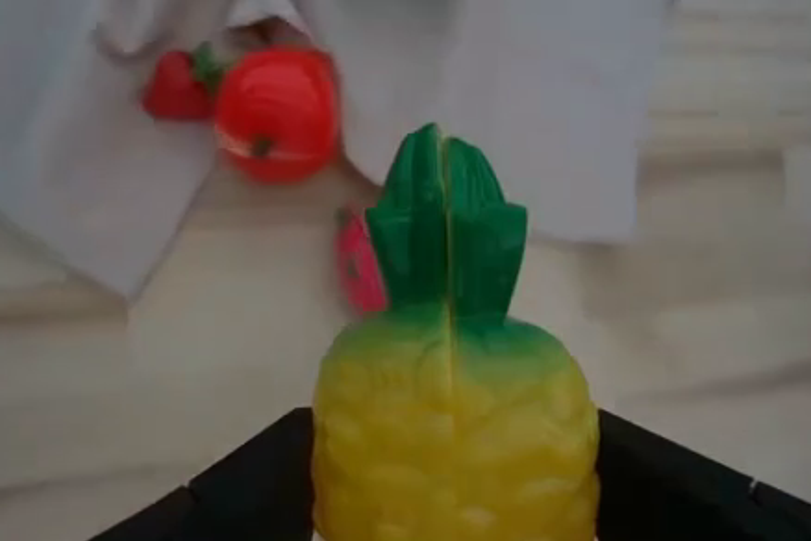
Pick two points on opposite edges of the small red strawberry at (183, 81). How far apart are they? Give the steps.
Real size ~ 3.0 cm
Endpoints: (183, 52), (183, 119)
Size in pixels = 119 - 52 = 67 px
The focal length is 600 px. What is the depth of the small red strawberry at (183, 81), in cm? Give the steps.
Distance = focal length * real size / size in pixels = 600 * 3.0 / 67 = 26.9 cm
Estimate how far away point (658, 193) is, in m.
0.354
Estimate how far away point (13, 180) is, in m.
0.264
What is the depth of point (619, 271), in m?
0.346
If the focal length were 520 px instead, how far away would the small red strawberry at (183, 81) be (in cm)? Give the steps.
Distance = focal length * real size / size in pixels = 520 * 3.0 / 67 = 23.3 cm
